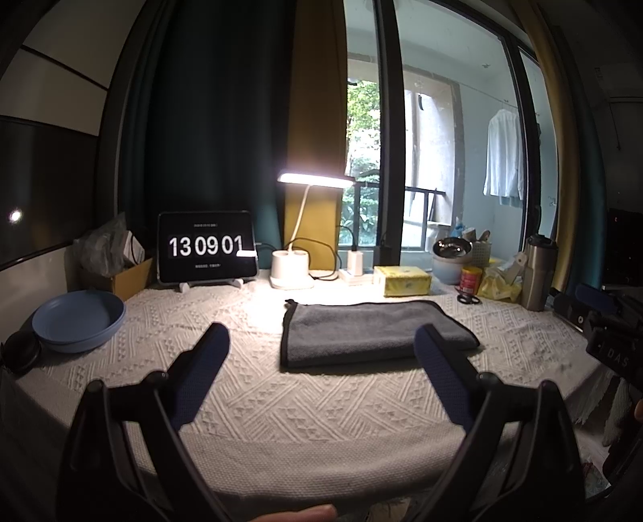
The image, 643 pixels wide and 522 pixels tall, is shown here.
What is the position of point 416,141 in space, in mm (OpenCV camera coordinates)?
(1197, -1464, 2617)

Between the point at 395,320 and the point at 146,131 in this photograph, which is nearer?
the point at 395,320

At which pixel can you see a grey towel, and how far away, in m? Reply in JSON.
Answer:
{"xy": [361, 333], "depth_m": 0.362}

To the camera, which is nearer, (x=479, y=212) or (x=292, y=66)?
(x=292, y=66)

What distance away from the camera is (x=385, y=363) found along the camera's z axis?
300mm

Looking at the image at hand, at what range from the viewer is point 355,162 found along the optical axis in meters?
2.45

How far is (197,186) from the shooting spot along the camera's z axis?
1.874 feet

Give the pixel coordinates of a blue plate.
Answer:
(78, 321)

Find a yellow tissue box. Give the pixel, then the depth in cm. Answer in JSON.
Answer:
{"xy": [402, 281], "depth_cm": 53.5}

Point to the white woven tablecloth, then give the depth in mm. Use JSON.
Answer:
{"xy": [281, 401], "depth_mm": 229}

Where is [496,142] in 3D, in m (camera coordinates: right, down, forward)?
(1.529, -1.015, 1.535)

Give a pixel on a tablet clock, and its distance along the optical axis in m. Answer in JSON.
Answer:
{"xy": [207, 247], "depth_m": 0.554}

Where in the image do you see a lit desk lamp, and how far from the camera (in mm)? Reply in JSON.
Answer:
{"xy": [293, 273], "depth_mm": 608}

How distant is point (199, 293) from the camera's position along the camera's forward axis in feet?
1.62

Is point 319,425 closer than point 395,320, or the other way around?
point 319,425

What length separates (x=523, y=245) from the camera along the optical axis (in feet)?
3.07

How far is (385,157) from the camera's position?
76.3 centimetres

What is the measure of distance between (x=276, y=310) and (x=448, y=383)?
40.0 cm

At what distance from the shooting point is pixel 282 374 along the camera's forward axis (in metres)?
0.28

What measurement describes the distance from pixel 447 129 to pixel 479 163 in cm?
51.4

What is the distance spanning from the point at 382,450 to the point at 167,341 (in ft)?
1.05

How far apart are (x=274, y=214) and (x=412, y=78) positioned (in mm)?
2471

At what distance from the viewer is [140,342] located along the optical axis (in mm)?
282
